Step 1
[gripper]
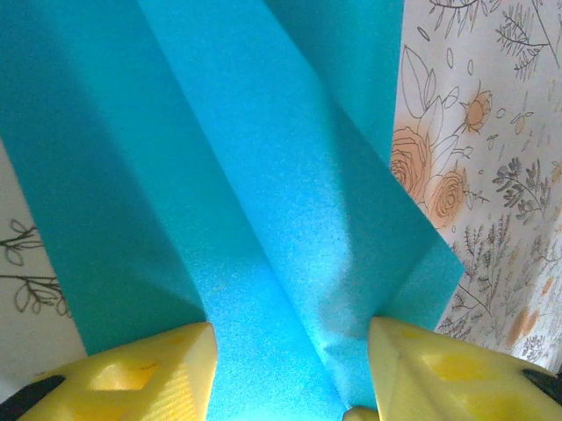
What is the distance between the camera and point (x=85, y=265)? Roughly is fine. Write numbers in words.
seven centimetres
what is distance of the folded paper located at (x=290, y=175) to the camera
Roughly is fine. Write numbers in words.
nine centimetres
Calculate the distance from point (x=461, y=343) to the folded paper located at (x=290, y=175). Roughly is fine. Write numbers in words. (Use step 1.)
five centimetres
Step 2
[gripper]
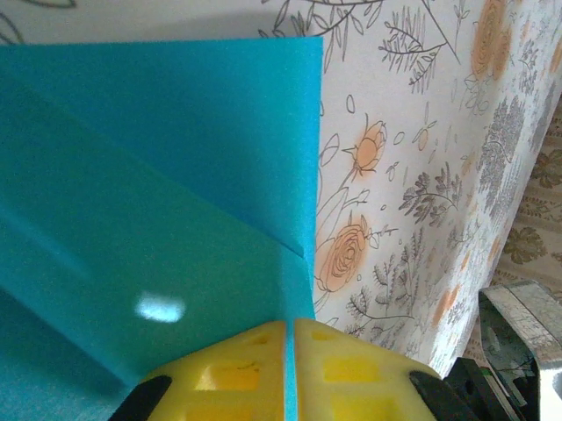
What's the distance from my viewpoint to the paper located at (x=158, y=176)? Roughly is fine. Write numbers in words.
six centimetres
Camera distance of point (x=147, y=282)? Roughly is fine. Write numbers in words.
six centimetres
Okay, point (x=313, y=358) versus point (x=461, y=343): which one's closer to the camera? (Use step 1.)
point (x=461, y=343)
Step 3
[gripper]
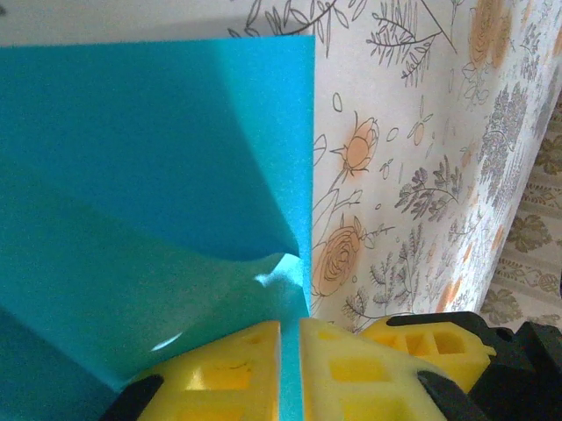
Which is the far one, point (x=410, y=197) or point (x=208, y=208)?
point (x=410, y=197)
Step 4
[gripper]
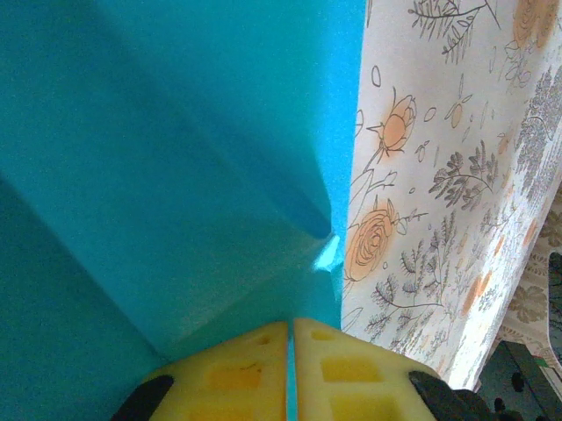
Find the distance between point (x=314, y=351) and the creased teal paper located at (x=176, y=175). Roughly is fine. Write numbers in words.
five centimetres
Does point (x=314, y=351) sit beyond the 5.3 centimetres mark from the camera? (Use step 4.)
yep
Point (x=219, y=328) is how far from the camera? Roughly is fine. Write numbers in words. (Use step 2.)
eight centimetres
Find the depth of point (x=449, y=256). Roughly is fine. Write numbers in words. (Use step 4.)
nineteen centimetres
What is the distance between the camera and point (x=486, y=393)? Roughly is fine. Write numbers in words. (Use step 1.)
six centimetres
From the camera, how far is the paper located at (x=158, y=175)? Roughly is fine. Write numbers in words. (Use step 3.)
six centimetres
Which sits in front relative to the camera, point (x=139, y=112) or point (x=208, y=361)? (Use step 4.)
point (x=139, y=112)
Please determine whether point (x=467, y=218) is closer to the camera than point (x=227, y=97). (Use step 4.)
nope
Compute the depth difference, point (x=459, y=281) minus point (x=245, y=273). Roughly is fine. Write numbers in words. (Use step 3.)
twenty-four centimetres
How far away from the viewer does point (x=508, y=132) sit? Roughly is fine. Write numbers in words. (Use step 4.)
twenty centimetres
